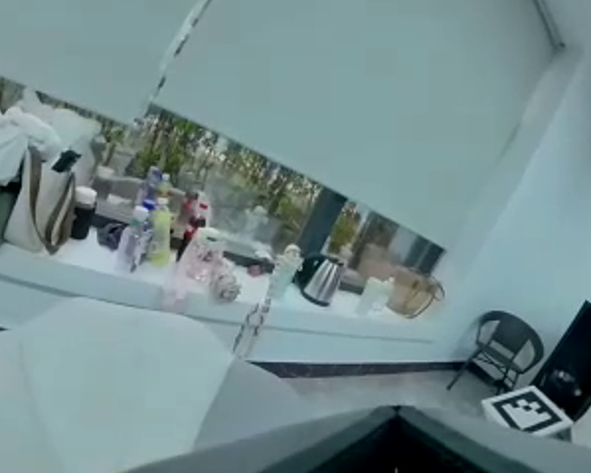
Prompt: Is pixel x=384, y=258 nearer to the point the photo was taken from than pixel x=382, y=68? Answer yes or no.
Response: no

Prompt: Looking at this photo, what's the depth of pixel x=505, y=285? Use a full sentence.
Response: Pixel x=505, y=285 lies at roughly 1.92 metres from the camera.

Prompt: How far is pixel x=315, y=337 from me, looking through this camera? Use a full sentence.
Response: Pixel x=315, y=337 is at a depth of 1.33 metres.

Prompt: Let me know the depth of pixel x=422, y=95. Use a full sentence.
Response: In this image, the depth of pixel x=422, y=95 is roughly 1.26 metres.

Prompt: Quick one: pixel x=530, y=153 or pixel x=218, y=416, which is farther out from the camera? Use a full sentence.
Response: Of the pair pixel x=218, y=416 and pixel x=530, y=153, the one farther out is pixel x=530, y=153.

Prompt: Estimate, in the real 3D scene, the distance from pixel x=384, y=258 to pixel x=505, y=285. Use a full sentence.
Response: In the real scene, pixel x=384, y=258 and pixel x=505, y=285 are separated by 1.15 metres, point to point.

